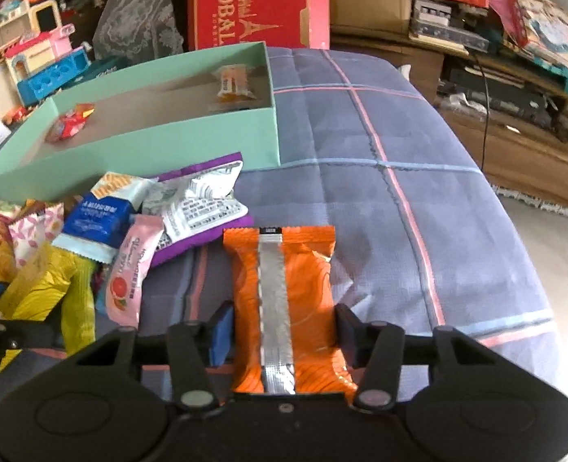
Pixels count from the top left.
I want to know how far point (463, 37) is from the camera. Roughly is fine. 54 centimetres, roughly.
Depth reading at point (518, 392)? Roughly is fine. Point (518, 392) sits about 4 centimetres away.
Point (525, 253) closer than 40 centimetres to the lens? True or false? true
